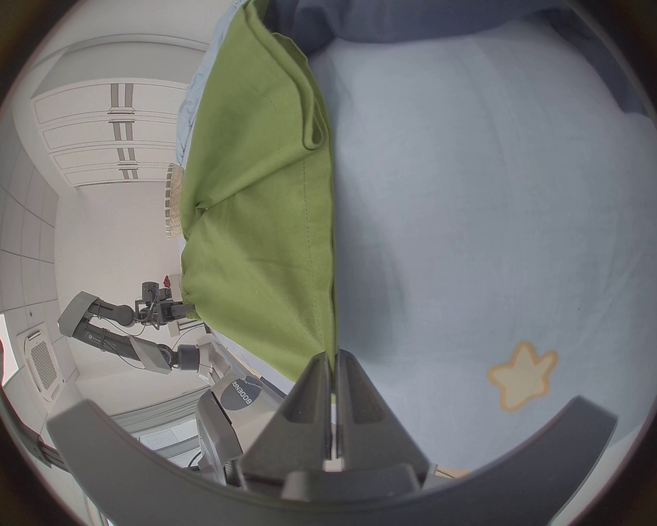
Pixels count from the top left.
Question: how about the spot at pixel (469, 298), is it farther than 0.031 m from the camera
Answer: yes

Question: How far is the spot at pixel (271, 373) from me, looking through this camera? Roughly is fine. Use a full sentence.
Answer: Relative to the camera, the spot at pixel (271, 373) sits at a depth of 0.20 m.

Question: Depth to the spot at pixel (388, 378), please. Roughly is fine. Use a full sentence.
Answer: From where the picture was taken, the spot at pixel (388, 378) is about 0.09 m away.

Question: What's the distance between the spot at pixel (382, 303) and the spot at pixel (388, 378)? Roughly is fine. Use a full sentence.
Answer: The distance from the spot at pixel (382, 303) to the spot at pixel (388, 378) is 0.05 m.

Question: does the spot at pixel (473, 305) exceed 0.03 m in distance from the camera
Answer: yes

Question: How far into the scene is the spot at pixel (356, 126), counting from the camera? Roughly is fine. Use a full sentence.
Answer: In camera coordinates, the spot at pixel (356, 126) has a depth of 0.09 m.

